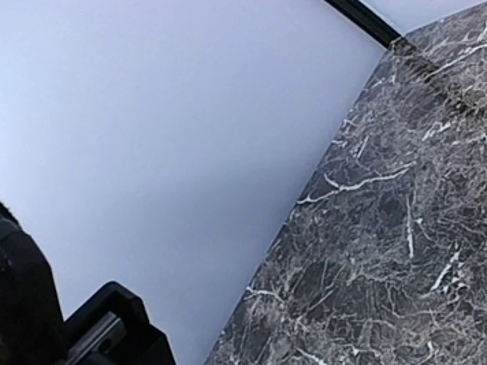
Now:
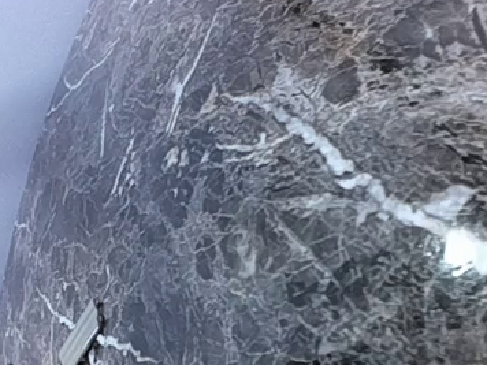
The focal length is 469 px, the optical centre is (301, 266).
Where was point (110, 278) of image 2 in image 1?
[433, 351]
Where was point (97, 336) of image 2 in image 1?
out of view
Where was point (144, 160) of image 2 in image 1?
[476, 271]
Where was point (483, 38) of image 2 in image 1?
out of view
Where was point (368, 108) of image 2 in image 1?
out of view
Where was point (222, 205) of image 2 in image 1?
out of view
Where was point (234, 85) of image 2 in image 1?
out of view
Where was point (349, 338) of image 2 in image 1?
out of view
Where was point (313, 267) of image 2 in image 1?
out of view
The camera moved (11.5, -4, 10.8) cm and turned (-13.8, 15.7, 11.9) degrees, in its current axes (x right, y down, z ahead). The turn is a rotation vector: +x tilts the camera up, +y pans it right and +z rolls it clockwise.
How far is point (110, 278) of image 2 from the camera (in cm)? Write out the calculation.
In image 1: (433, 351)
Lens distortion: too large to triangulate
Depth by eye: about 25.4 cm
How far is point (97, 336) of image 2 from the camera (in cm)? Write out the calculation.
In image 1: out of view, so can't triangulate
Depth by eye: about 25.5 cm
